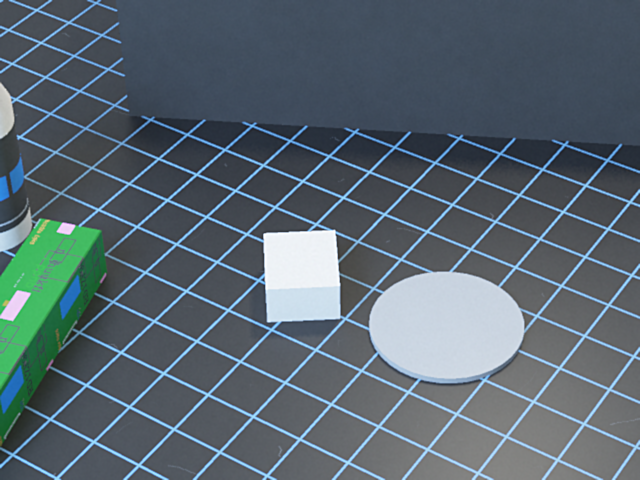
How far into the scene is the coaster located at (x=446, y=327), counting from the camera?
104.4 centimetres.
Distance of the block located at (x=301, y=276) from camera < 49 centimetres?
No.
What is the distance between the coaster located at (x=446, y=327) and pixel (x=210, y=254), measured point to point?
16.9 centimetres.
